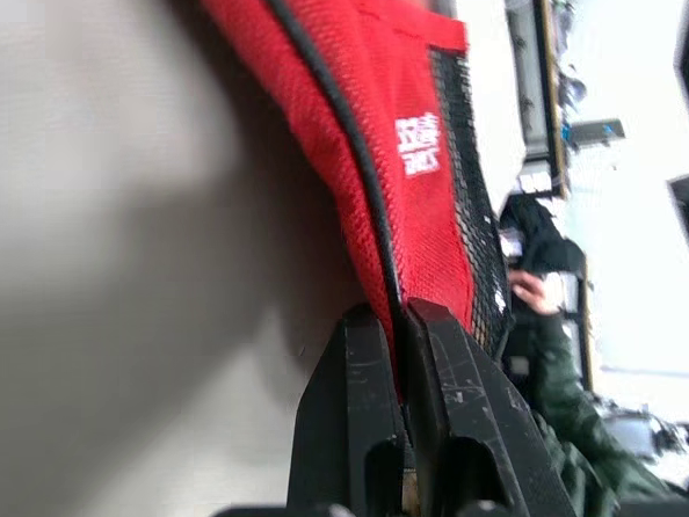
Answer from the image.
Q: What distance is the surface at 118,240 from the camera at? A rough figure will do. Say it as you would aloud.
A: three inches
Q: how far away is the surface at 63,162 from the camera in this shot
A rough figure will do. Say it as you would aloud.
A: three inches
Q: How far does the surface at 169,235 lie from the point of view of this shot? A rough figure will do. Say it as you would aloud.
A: four inches
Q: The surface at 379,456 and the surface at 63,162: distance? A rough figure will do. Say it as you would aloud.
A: three inches
